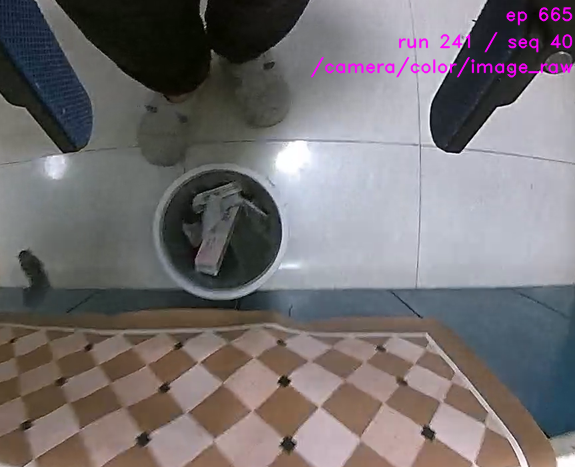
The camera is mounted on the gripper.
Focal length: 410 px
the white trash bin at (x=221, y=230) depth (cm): 82.3
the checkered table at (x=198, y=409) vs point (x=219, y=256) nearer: checkered table at (x=198, y=409)
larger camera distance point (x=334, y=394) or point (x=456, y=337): point (x=456, y=337)
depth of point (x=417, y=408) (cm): 33.9
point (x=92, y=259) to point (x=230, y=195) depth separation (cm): 13.6
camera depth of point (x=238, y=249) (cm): 84.9
